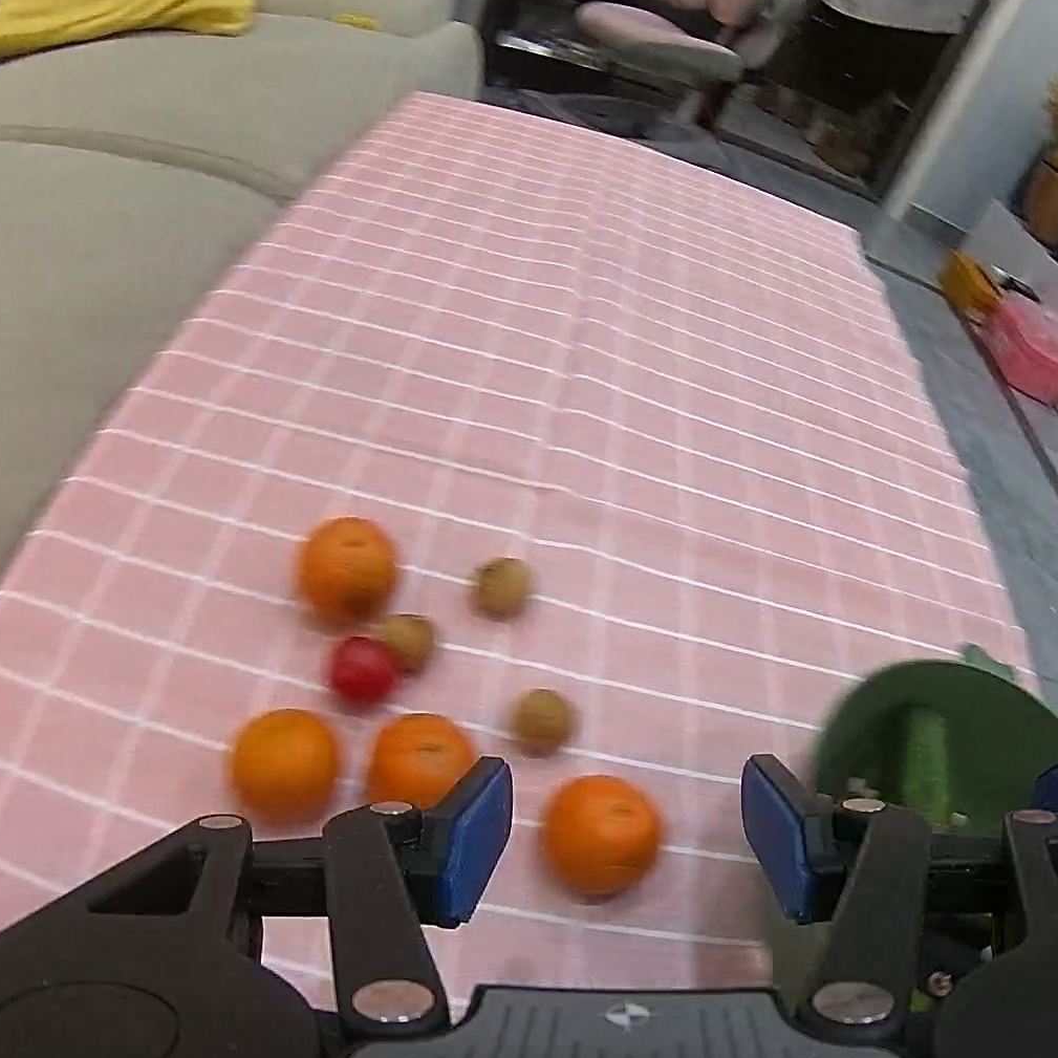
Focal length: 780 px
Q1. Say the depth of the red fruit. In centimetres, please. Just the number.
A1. 29.5

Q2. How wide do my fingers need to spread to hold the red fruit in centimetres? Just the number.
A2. 2.9

